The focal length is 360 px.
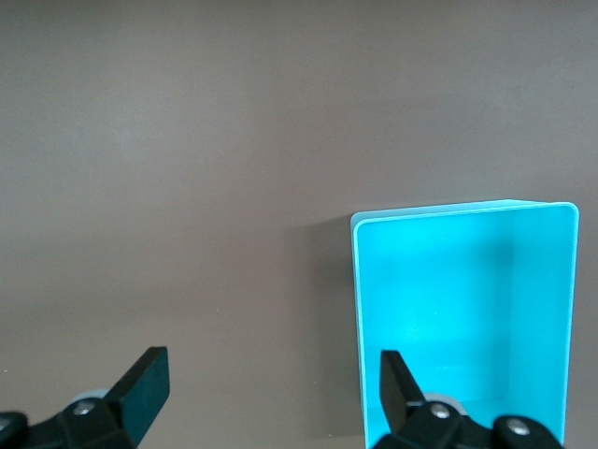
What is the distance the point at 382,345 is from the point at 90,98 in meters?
0.519

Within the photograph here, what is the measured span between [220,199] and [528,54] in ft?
1.425

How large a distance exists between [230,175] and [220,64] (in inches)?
5.49

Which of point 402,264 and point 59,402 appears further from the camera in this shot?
point 59,402

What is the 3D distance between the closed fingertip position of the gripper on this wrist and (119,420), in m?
0.069

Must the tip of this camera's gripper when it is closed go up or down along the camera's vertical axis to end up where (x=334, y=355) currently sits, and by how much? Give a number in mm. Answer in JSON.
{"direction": "down", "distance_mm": 130}

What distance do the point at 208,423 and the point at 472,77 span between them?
61.6cm

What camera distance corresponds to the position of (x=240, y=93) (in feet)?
1.507

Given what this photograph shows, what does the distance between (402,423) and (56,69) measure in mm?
549

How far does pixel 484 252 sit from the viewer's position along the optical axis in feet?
1.634

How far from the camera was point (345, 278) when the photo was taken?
50.5 centimetres

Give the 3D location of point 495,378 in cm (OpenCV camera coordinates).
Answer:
(29.0, 22.7, 53.5)

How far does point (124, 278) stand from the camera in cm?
50.7

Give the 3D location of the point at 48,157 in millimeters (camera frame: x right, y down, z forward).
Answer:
(-336, -91, 476)

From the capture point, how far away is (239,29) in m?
0.445

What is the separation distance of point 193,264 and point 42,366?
0.935ft

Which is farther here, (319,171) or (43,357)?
(43,357)

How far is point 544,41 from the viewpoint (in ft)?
1.464

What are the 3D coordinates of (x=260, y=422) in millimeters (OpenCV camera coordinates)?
(-63, 301, 550)

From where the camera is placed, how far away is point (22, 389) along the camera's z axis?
1.775ft

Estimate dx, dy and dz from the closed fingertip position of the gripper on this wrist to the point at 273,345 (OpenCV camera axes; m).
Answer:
(-0.030, 0.114, 0.362)

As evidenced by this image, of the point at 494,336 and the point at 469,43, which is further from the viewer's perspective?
the point at 494,336

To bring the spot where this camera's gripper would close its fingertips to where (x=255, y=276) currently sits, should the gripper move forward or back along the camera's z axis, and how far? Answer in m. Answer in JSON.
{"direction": "forward", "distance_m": 0.342}

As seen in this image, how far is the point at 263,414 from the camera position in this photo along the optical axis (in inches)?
21.55

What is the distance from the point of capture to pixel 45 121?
46.7cm
